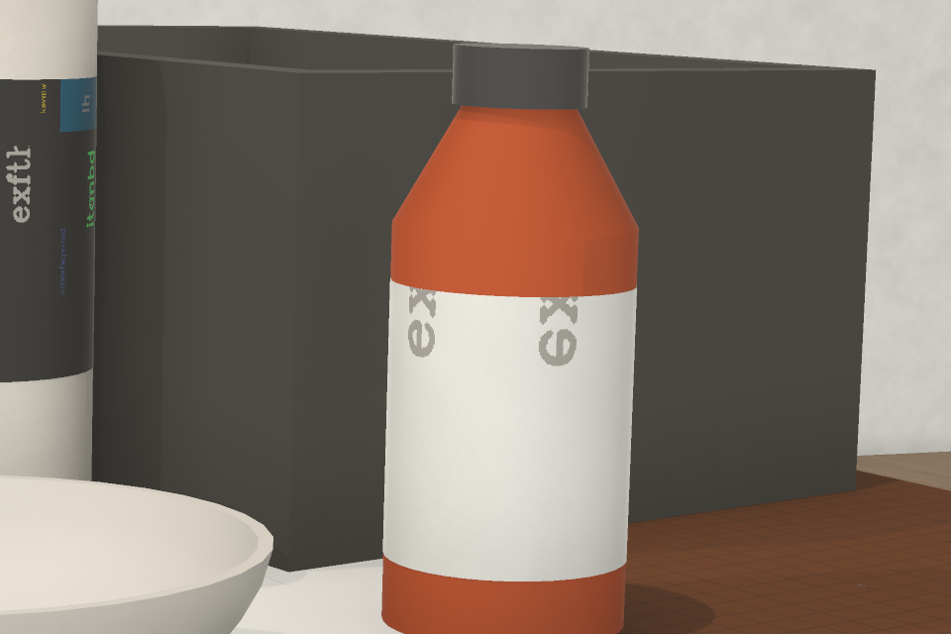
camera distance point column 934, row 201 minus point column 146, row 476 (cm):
413.8
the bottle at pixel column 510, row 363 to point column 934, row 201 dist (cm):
433.8
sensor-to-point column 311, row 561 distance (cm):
68.2
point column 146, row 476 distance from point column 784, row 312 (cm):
18.3
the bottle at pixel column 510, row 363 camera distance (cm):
60.1
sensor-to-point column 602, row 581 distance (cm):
61.8
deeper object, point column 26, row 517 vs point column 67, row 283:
point column 67, row 283
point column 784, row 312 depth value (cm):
77.7
